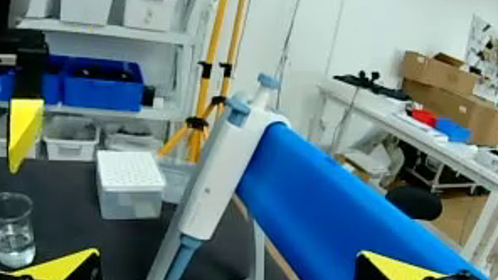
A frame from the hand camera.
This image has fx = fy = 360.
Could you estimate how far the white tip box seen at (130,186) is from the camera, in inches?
21.3 inches

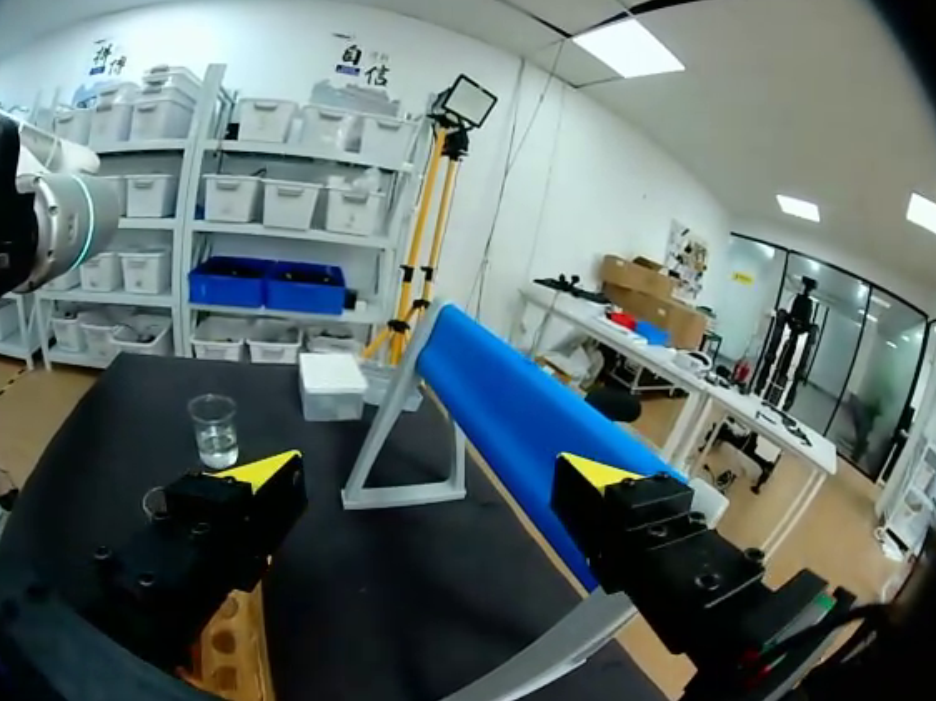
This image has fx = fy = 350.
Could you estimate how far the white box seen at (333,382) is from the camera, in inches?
22.0 inches

